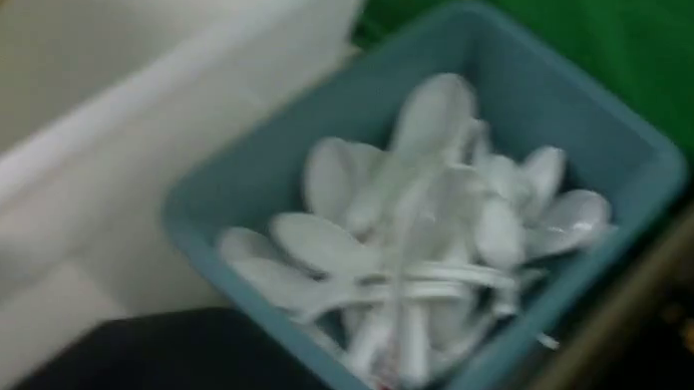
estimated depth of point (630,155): 24.6 inches
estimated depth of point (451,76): 27.0 inches
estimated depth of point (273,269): 24.0 inches
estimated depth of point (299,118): 24.0 inches
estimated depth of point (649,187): 23.9 inches
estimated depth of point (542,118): 26.0 inches
